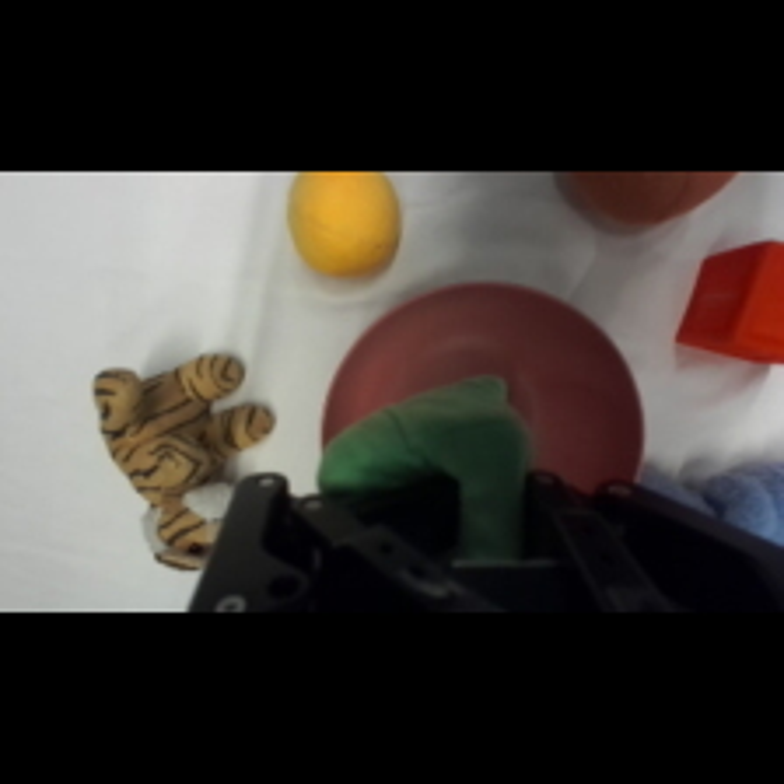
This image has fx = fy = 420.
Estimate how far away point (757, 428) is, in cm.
28.9
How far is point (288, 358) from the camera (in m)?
0.301
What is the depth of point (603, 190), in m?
0.235
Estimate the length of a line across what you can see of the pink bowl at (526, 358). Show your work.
Physical size ≈ 16.3 cm
Opposite edges: (348, 354), (639, 402)
Size in the image = sqrt((639 - 348)^2 + (402 - 354)^2) = 295 px
